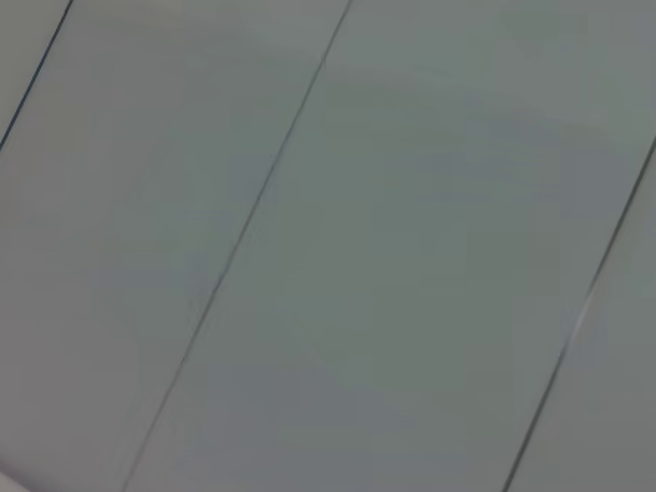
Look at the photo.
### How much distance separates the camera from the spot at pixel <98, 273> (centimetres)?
About 112.1 cm from the camera.

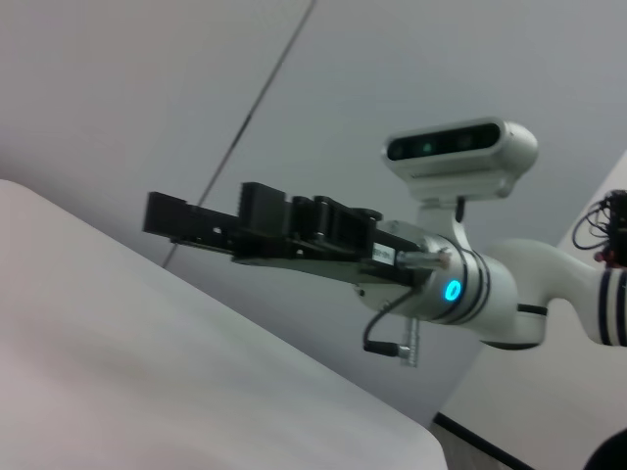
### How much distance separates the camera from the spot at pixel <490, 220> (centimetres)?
About 70.8 cm from the camera.

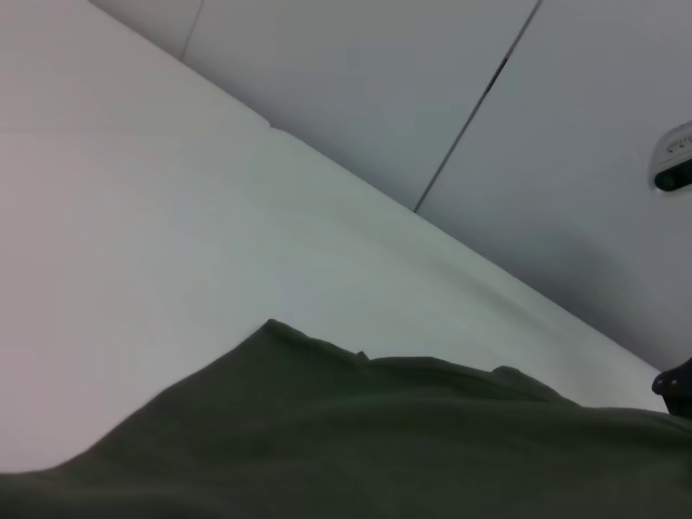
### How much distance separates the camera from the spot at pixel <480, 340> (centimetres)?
About 56.2 cm from the camera.

